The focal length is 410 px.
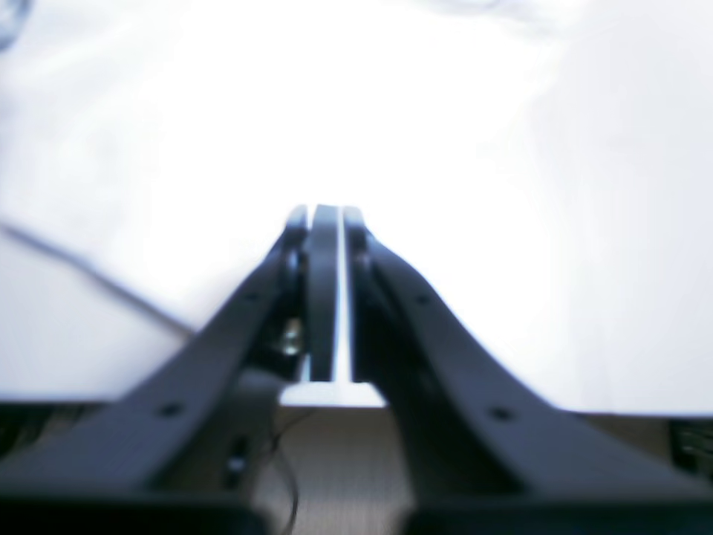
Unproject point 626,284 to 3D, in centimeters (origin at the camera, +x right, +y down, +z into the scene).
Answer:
(11.5, 0.7, 18.0)

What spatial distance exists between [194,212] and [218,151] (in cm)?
2.7

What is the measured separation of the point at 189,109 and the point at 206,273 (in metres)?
0.07

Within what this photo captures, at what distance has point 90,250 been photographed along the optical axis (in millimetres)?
145

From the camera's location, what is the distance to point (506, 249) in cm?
17.3

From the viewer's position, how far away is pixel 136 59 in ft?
0.53

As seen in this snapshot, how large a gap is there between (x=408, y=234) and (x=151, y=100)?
117mm

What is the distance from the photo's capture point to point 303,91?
0.560 feet

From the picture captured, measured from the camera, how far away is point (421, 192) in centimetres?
17.1

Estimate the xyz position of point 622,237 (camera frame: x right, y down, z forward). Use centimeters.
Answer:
(11.5, -1.3, 18.4)

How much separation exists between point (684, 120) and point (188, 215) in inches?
9.14

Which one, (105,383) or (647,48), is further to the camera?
(647,48)

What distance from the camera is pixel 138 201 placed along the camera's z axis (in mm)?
151

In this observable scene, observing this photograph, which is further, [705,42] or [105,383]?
[705,42]

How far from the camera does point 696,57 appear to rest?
0.21 meters

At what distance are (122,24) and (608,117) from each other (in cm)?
21.8

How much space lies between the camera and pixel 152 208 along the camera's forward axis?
0.497 feet

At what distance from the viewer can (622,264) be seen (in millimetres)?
181

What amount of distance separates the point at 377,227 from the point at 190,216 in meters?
0.07

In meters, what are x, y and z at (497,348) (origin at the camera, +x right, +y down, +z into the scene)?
(0.056, 0.032, 0.164)
